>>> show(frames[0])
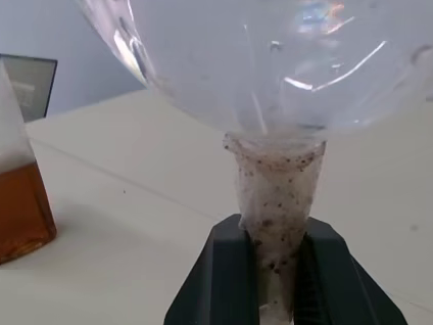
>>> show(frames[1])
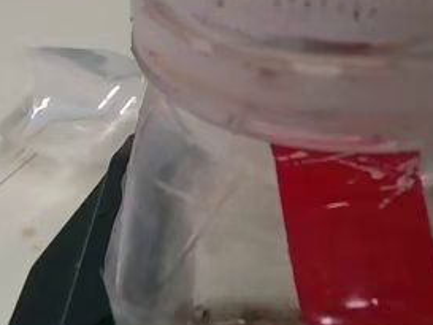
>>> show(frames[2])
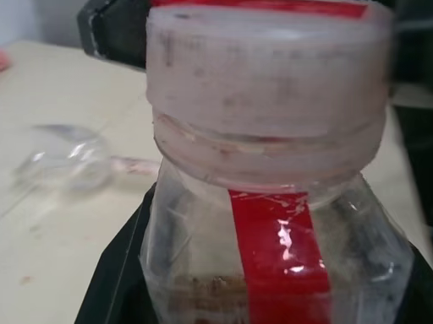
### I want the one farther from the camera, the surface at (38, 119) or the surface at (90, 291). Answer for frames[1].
surface at (38, 119)

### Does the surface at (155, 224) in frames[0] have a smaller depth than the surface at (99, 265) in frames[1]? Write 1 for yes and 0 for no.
0

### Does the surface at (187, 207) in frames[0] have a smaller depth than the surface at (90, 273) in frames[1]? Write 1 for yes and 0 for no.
0

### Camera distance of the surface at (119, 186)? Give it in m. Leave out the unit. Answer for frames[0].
0.384

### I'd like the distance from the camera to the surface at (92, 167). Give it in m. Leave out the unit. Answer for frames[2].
0.322

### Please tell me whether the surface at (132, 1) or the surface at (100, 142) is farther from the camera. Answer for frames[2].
surface at (100, 142)

